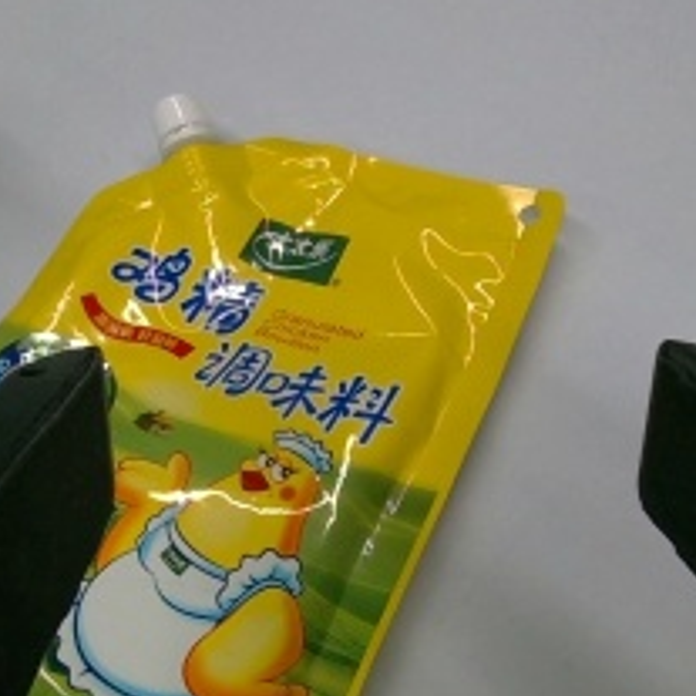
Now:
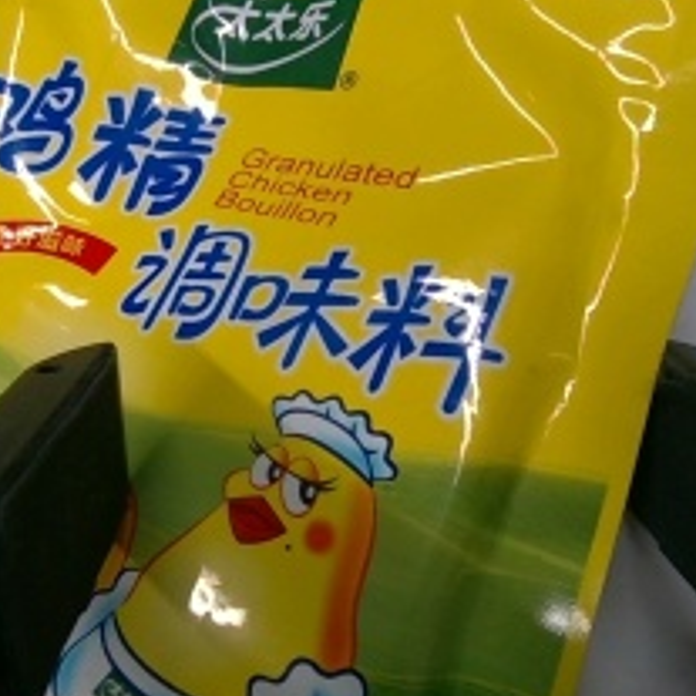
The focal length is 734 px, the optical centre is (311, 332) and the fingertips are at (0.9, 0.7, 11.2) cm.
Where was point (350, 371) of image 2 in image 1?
[316, 422]
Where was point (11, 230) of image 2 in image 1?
[137, 330]
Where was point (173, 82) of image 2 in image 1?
[239, 267]
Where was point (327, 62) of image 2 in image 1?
[326, 271]
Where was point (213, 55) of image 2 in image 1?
[264, 257]
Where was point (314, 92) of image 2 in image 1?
[316, 285]
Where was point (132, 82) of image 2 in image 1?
[218, 263]
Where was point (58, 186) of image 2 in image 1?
[168, 311]
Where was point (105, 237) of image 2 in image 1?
[190, 341]
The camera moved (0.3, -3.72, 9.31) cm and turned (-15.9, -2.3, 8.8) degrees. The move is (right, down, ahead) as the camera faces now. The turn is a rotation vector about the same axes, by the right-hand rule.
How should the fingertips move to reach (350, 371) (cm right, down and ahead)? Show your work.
Match in image 1: (316, 422)
Lens distortion: small
Corrected for the turn = (316, 422) rotated by (15.9, 2.3, -8.8) degrees = (344, 214)
Disparity in y = 214 - 371 = -157 px
Pixels from centre = 214 - 332 = -118 px
Depth = (focal length · move down - pixels from centre · move ahead) / disparity = (734 · (-3.72) - (-118) · 9.31) / (-157) = (-2730.48 - (-1098.58)) / (-157) = -1631.9 / (-157) = 10.4 cm
Right of the camera = (x - centre x) · depth / focal length = (350 - 311) · 10.4 / 734 = 0.6 cm
Down from the camera = (y - centre y) · depth / focal length = (371 - 332) · 10.4 / 734 = 0.6 cm
From the fingertips = (right, down, depth) - fingertips = (0.6, 0.6, 10.4) - (0.9, 0.7, 11.2) = (-0.3, -0.1, -0.8) cm
If I closed now, would that point be between the fingertips? yes
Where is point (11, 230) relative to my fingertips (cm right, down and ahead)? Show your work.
Match in image 1: (137, 330)
Lens distortion: small
Corrected for the turn = (137, 330) rotated by (15.9, 2.3, -8.8) degrees = (148, 148)
Disparity in x = 148 - 11 = 137 px
Pixels from centre = 148 - 311 = -163 px
Depth = (focal length · move right - pixels from centre · move ahead) / disparity = (734 · 0.3 - (-163) · 9.31) / 137 = (220.2 - (-1517.53)) / 137 = 1737.73 / 137 = 12.7 cm
Right of the camera = (x - centre x) · depth / focal length = (11 - 311) · 12.7 / 734 = -5.2 cm
Down from the camera = (y - centre y) · depth / focal length = (230 - 332) · 12.7 / 734 = -1.8 cm
From the fingertips = (right, down, depth) - fingertips = (-5.2, -1.8, 12.7) - (0.9, 0.7, 11.2) = (-6.1, -2.5, 1.5) cm
If I closed now, would that point be between the fingertips? no
